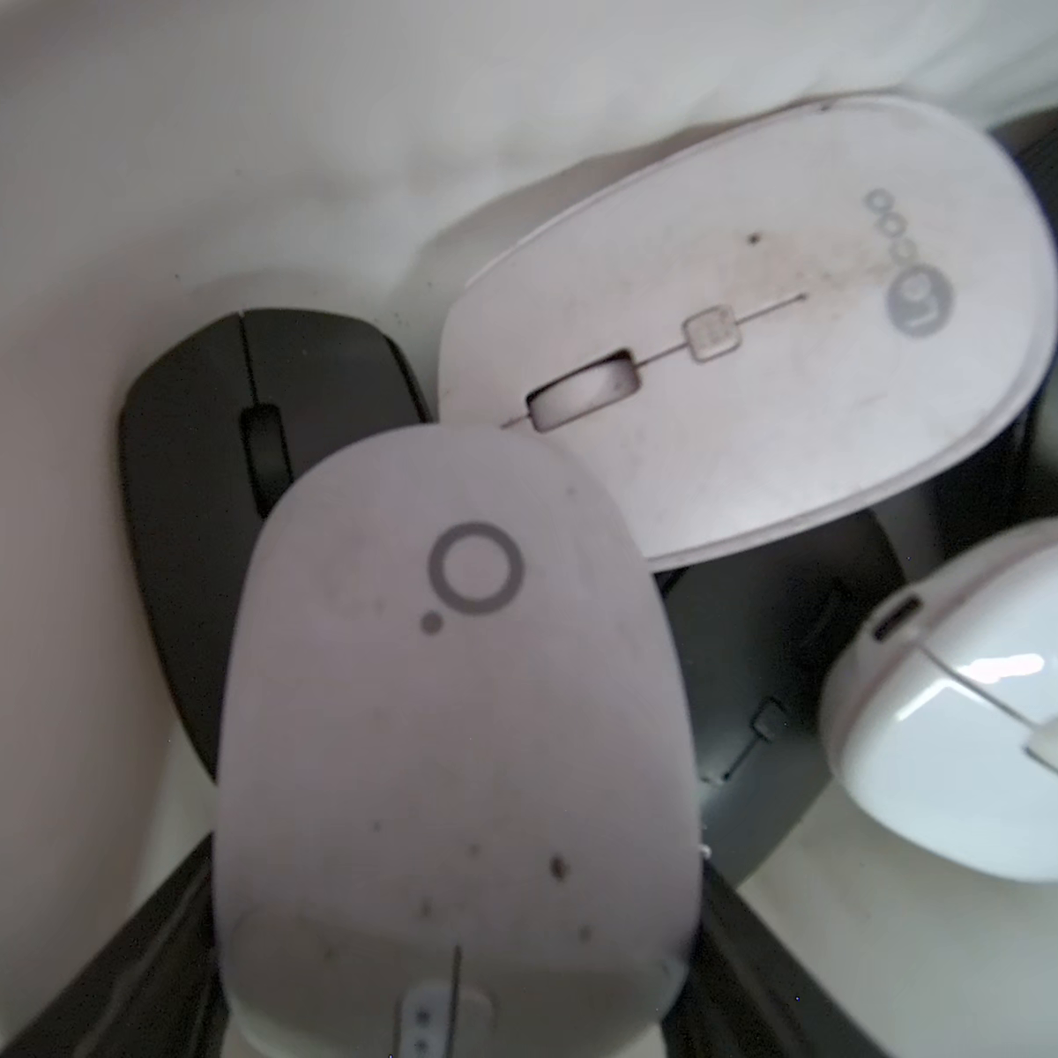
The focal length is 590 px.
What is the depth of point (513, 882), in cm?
6.5
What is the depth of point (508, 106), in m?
0.073
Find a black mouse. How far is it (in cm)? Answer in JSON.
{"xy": [285, 383], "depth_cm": 9.7}
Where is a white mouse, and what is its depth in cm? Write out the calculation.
Location: (773, 328)
Edges: (670, 158), (832, 518)
Size in pixels = sqrt((832 - 670)^2 + (518 - 158)^2) = 395 px
Actual size: about 5.5 cm
Distance from the camera = focal length * actual size / size in pixels = 590 * 5.5 / 395 = 8.2 cm
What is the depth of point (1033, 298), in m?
0.081
